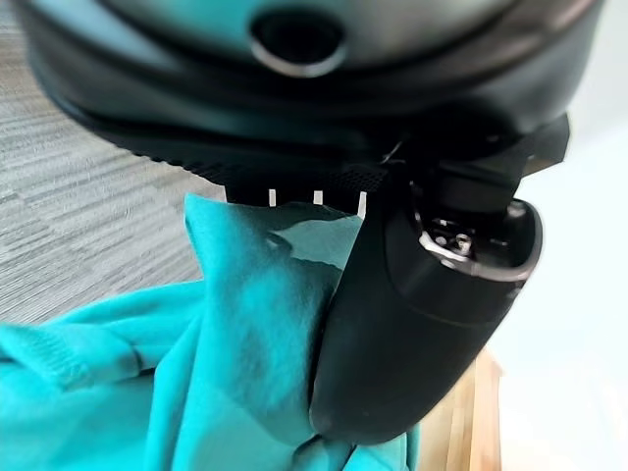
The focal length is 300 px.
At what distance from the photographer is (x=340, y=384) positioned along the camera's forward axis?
0.075 meters

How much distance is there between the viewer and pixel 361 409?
0.252ft

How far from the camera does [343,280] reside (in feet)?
0.236

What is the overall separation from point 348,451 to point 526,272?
8.1cm

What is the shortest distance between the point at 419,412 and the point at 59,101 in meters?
0.099

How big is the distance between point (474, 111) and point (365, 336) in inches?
1.92

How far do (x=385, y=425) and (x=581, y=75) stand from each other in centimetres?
8.6

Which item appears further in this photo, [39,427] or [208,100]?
[39,427]

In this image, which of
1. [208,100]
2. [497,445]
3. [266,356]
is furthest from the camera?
[497,445]

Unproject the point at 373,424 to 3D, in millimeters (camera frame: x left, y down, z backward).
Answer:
(-12, 47, -79)

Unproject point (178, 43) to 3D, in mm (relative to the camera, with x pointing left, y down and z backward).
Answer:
(20, -27, -39)

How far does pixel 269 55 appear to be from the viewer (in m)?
0.041

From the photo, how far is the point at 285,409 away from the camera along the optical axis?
3.08 inches

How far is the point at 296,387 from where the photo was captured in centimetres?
7.7

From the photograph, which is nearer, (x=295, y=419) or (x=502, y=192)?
(x=502, y=192)

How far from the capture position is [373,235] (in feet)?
0.211

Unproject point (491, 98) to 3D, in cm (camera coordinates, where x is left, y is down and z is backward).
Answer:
(-2.5, -2.3, -4.6)

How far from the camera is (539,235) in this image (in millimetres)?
59

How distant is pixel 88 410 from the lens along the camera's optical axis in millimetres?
85

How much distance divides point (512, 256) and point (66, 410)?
12.0 cm

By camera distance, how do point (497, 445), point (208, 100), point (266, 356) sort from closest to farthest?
point (208, 100) → point (266, 356) → point (497, 445)

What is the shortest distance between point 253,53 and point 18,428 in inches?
4.34
